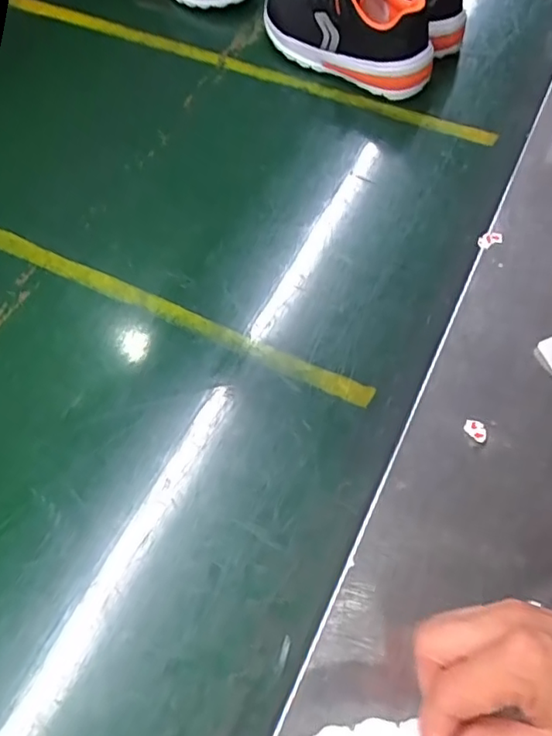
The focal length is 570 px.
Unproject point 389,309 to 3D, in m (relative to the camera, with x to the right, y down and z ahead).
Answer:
(0.105, -0.054, 0.525)

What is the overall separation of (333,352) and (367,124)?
311 millimetres

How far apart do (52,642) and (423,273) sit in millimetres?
423

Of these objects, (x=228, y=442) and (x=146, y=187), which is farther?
(x=146, y=187)

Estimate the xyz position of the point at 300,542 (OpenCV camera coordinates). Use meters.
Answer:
(0.018, 0.129, 0.436)

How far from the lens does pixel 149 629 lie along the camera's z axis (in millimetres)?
411

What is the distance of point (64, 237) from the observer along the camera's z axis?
0.573 m

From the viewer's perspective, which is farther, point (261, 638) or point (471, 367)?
point (471, 367)

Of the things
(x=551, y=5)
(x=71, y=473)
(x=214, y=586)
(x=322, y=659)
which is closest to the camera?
(x=322, y=659)

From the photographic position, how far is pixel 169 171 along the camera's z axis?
1.965ft

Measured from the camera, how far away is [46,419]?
484mm

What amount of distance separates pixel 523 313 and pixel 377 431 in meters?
0.160

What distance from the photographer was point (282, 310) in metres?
0.530

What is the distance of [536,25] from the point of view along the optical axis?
73.1cm

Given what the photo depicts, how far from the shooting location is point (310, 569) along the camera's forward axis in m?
0.428

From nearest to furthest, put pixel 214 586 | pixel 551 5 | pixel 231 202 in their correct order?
pixel 214 586 < pixel 231 202 < pixel 551 5

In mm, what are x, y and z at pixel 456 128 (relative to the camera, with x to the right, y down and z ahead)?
(202, -268, 623)

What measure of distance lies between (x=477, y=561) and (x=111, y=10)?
89.9cm

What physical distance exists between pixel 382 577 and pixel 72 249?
0.413 m

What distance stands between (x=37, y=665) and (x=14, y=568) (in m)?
0.068

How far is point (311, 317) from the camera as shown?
521mm

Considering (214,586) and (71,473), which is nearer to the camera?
(214,586)

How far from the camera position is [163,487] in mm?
456
